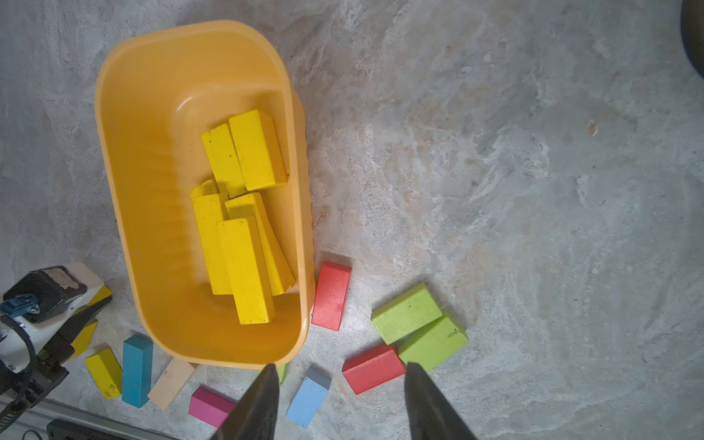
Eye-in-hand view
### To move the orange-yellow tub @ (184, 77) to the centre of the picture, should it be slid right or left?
Right

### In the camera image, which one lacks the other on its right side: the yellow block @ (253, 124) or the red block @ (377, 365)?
The red block

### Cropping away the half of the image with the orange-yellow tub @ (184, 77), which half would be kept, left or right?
Right

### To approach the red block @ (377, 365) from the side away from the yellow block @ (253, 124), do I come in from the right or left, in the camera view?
Right

